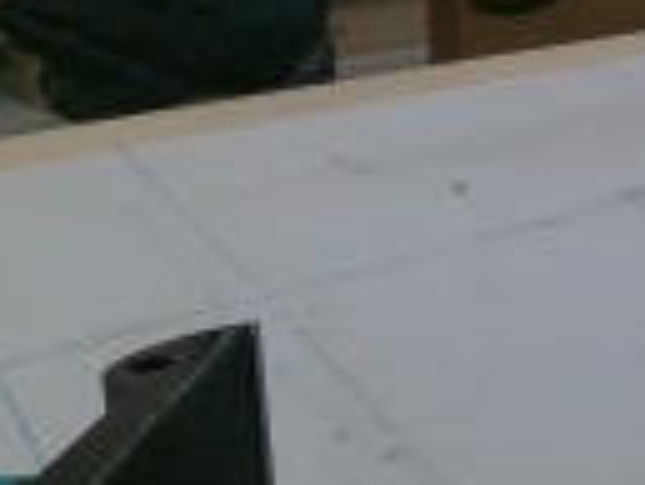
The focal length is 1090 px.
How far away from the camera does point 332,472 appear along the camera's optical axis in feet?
0.74

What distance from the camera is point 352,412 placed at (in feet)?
0.80

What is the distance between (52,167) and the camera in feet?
1.32

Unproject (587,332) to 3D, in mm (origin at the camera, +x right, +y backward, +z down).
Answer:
(66, -266, 22)

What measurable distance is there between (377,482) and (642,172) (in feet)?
0.62

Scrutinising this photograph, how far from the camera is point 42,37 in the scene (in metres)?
1.23

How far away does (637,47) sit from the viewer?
1.683 ft

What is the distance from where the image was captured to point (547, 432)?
0.23 metres

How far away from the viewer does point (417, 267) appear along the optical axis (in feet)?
1.01

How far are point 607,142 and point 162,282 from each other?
0.565 ft

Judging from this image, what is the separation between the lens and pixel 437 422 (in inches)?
9.32

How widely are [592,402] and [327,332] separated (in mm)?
72

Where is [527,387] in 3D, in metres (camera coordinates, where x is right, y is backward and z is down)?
(0.047, -0.246, 0.033)

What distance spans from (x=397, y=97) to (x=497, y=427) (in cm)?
24.5

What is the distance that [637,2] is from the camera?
208.4 centimetres

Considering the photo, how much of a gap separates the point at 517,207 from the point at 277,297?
88 mm

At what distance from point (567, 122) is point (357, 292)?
0.521 ft

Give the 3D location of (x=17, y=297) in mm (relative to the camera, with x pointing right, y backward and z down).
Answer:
(-78, -312, 15)
